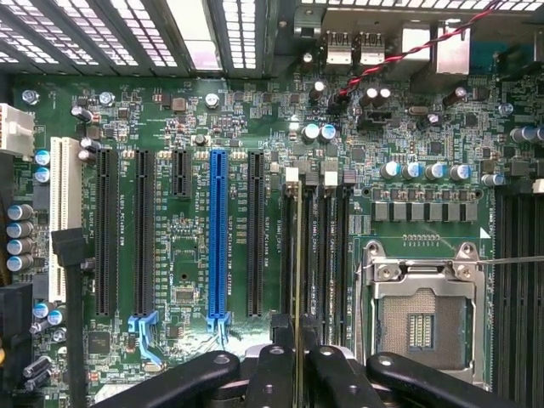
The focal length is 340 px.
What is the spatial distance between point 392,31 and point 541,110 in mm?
108

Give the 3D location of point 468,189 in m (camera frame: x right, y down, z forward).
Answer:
(0.116, -0.011, 0.195)

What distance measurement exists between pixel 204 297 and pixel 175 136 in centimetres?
9.3

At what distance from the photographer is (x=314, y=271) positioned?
0.621 feet

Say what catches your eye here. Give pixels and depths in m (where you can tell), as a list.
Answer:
- ram (298,256)
- motherboard (187,111): 0.189 m

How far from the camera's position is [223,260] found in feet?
0.596

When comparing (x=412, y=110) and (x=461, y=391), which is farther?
(x=412, y=110)

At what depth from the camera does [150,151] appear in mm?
186

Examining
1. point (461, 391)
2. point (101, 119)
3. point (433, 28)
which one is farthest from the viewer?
point (101, 119)

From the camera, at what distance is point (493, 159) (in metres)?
0.195

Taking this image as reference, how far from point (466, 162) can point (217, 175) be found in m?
0.145

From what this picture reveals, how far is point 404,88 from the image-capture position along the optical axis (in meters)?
0.194

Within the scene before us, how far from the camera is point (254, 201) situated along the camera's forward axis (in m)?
0.184

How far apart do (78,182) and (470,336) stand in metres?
0.239

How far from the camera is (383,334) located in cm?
19.0

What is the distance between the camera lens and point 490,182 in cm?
19.2

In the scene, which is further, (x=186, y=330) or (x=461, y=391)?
(x=186, y=330)

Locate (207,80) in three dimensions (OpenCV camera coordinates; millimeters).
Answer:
(-36, -73, 190)
